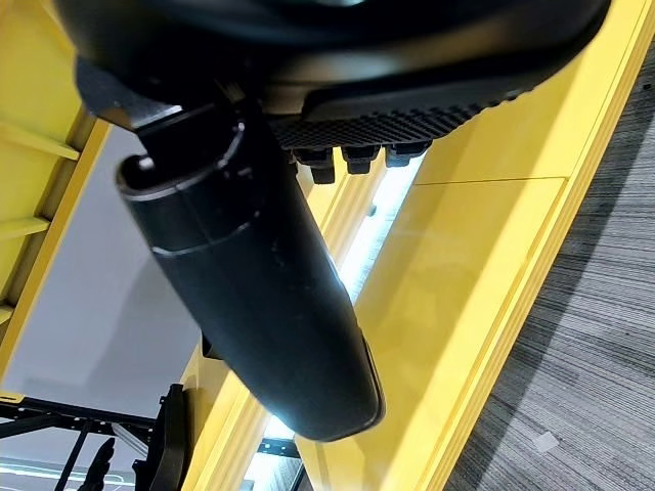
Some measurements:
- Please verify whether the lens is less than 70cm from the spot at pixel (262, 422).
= yes
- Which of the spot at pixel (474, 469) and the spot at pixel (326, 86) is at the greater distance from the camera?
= spot at pixel (474, 469)
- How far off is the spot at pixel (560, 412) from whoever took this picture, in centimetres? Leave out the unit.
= 59.7
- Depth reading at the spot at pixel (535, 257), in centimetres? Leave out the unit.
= 55.2
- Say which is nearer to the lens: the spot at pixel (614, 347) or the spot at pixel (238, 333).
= spot at pixel (238, 333)
